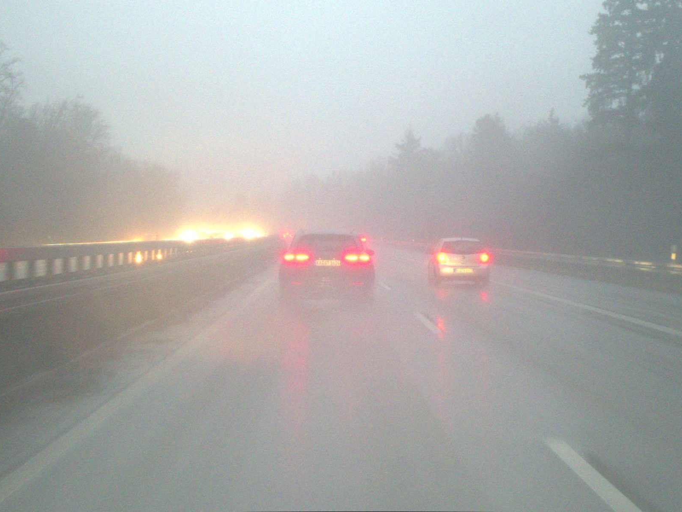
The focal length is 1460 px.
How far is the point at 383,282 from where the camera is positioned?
88.8 ft

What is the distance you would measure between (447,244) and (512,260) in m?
1.91

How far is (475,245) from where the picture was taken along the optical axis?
136ft

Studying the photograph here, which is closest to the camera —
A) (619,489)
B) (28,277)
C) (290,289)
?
(619,489)

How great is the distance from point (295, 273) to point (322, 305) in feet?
2.50

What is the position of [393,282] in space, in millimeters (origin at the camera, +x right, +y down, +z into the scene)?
(975, 486, 27136)

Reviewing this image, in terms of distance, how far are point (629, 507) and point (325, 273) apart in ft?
62.3

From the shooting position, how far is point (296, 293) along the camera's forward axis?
88.3 feet

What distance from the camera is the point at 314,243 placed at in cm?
2693

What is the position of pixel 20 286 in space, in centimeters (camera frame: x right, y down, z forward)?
(-422, 40, 1928)

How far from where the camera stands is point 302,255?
27.1m

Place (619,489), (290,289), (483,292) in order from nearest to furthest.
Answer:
(619,489)
(290,289)
(483,292)

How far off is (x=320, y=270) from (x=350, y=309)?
2.97 ft

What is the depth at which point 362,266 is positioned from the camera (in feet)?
88.5

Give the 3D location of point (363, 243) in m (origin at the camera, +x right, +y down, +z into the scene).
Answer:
(0.42, -0.23, 27.13)

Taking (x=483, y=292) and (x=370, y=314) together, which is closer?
(x=370, y=314)

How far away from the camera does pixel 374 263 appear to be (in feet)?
88.7

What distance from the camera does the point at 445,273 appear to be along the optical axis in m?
41.3

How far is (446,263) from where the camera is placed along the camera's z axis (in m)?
41.5

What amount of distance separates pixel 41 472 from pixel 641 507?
369cm

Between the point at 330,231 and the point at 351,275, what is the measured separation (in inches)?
35.3

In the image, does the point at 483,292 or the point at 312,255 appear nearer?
the point at 312,255

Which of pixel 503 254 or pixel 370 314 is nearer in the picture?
pixel 370 314
